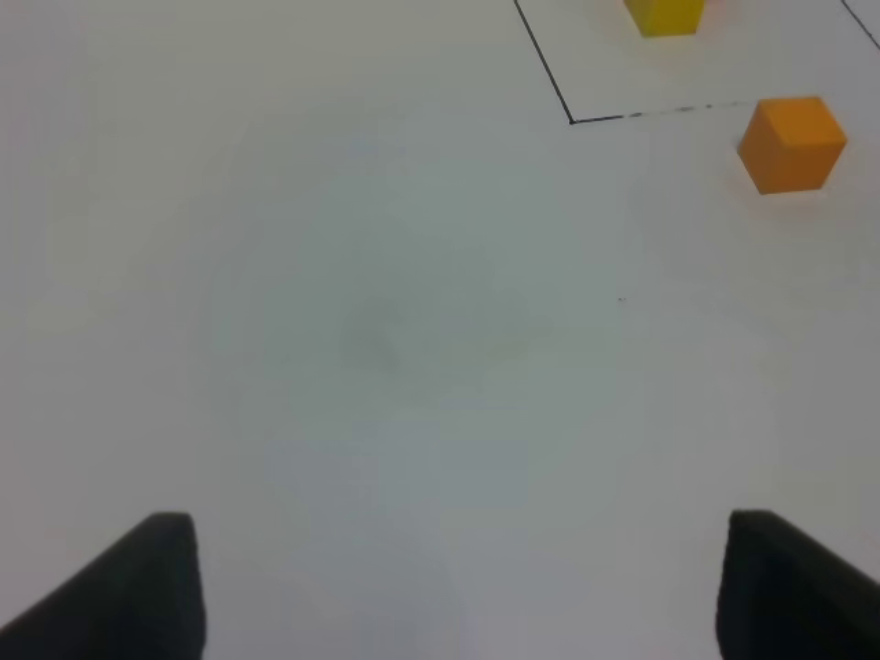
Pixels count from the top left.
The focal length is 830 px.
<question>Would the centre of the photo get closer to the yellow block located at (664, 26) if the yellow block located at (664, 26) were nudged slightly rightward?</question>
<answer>No.</answer>
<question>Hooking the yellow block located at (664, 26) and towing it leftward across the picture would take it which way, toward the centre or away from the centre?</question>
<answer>Toward the centre.</answer>
